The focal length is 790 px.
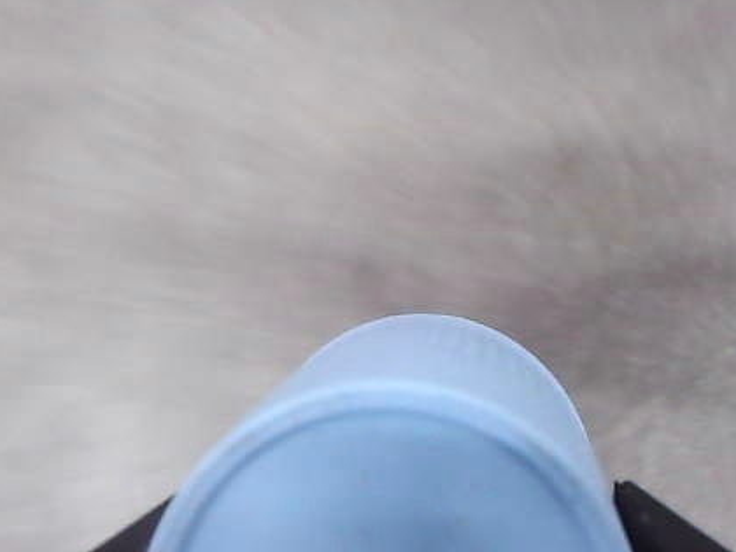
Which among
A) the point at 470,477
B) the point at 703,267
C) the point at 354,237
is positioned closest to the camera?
the point at 470,477

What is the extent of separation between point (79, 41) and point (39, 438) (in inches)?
5.39

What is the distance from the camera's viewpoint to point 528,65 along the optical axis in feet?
0.819

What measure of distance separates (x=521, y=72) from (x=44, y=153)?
0.164 m

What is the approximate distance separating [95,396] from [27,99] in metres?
0.108

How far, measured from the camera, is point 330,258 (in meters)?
0.255

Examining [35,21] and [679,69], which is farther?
[35,21]

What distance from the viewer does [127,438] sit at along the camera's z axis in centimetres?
26.0

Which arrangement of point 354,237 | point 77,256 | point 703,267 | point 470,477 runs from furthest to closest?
point 77,256 → point 354,237 → point 703,267 → point 470,477

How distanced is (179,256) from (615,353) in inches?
5.63

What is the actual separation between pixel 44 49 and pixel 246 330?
125mm

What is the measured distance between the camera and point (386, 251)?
0.824 feet

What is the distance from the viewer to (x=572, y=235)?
0.239 metres

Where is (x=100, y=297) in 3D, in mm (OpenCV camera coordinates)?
(-89, 7, 270)

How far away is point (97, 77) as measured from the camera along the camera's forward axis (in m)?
0.283

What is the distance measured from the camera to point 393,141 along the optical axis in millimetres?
256

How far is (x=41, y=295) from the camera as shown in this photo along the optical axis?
0.902 ft

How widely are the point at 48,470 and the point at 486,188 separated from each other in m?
0.170

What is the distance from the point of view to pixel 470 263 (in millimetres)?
244

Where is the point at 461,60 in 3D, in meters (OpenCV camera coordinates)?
(0.030, -0.068, 0.255)

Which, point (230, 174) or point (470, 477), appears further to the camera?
point (230, 174)

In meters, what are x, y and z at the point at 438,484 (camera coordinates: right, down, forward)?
(0.008, 0.022, 0.083)

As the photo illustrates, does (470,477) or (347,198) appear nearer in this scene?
(470,477)
